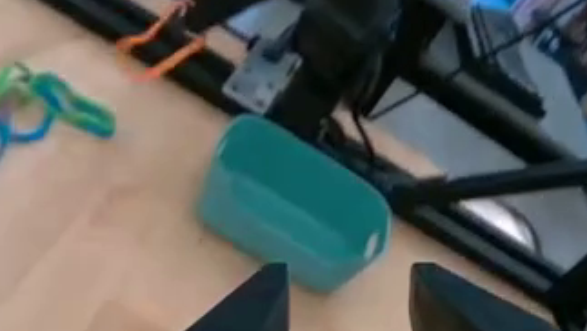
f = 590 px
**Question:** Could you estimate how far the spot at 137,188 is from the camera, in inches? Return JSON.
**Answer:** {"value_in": 18.0}

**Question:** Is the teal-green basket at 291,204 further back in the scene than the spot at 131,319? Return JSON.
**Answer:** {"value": true}

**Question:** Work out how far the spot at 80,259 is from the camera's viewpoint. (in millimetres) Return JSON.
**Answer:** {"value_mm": 379}

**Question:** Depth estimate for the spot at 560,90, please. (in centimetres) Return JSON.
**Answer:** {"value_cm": 117.5}

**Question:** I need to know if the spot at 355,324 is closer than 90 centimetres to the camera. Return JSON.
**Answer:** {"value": true}

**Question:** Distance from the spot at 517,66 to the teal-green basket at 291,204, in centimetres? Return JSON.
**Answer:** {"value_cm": 65.2}

